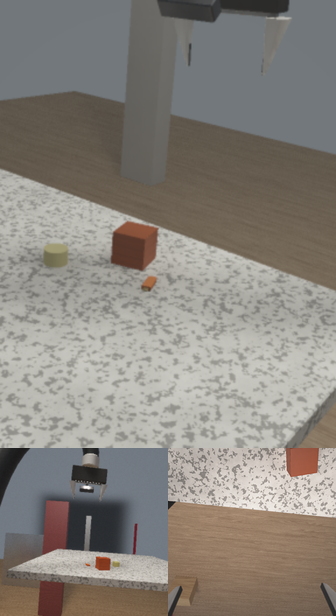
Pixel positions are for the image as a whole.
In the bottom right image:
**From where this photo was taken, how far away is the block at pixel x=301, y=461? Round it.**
I'd estimate 28 cm.

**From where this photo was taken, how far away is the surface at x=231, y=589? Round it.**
I'd estimate 220 cm.

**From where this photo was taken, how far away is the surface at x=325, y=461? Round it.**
I'd estimate 33 cm.

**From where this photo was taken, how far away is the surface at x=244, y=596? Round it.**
I'd estimate 230 cm.

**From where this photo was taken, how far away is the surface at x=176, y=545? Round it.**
I'd estimate 172 cm.

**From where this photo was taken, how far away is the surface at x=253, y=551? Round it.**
I'd estimate 175 cm.

